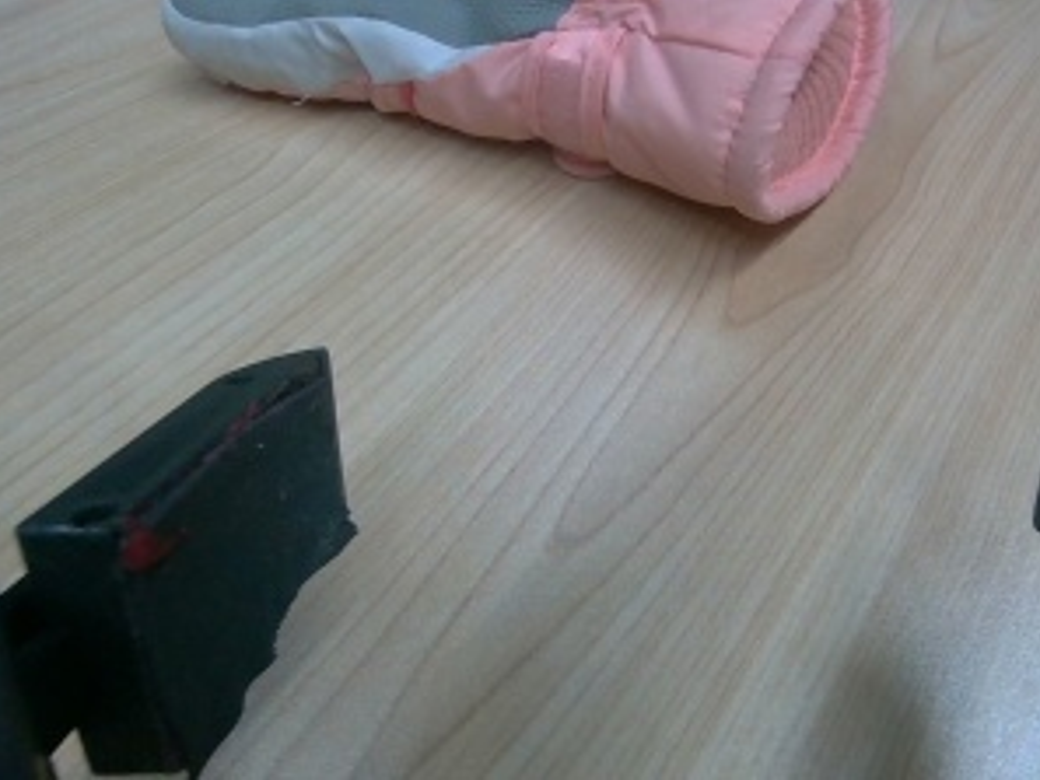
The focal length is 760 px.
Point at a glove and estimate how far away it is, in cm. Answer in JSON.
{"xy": [674, 54], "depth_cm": 15.9}
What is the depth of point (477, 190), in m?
0.189
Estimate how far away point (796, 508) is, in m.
0.131
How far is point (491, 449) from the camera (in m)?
0.139
